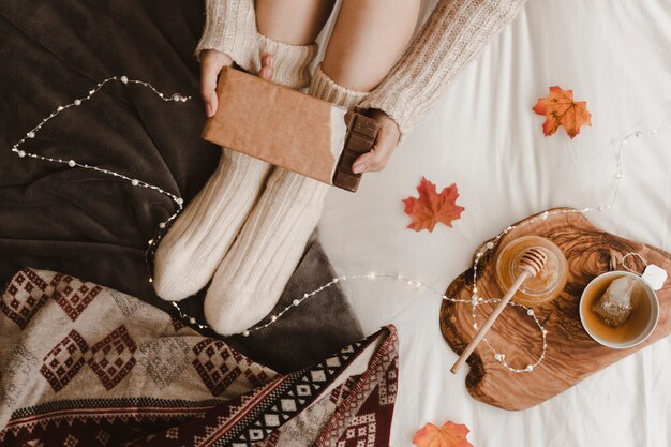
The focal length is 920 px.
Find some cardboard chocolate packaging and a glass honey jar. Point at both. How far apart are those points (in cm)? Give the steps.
Cardboard chocolate packaging: pixel (289, 128), depth: about 88.5 cm
Glass honey jar: pixel (538, 282), depth: about 96.7 cm
Gap in the image plane: about 30.1 cm
Depth gap = 96.7 - 88.5 = 8.2 cm
Total distance = sqrt(gap in the image plane^2 + depth gap^2) = sqrt(30.1^2 + 8.2^2) = 31.2 cm
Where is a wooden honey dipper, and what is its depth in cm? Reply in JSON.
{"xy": [528, 270], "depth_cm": 92.9}
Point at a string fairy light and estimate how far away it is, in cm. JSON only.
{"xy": [339, 279], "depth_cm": 103.3}
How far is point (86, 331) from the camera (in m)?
1.00
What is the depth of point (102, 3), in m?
1.05
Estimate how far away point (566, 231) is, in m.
0.99
